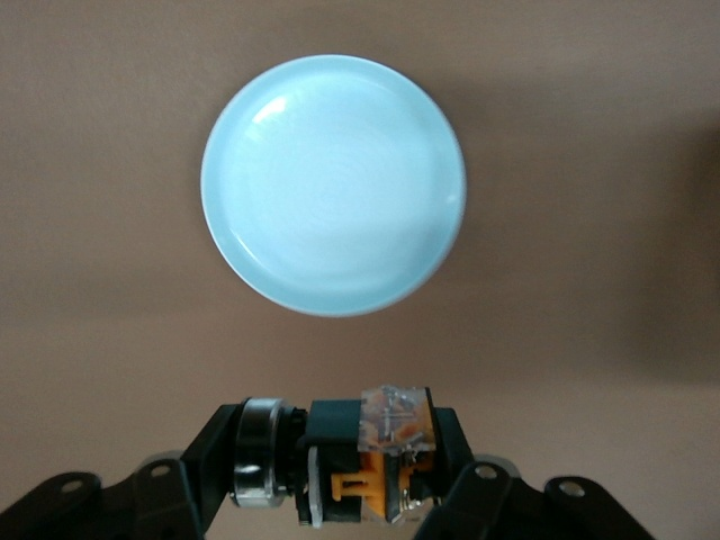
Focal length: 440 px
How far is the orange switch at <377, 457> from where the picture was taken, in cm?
12.6 centimetres

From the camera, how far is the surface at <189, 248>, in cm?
33.4 centimetres

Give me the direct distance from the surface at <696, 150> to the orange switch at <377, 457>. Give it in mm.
363 millimetres

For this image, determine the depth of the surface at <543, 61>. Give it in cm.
30.4 centimetres

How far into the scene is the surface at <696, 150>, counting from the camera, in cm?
33.6 centimetres

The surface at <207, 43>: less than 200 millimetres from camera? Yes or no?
No

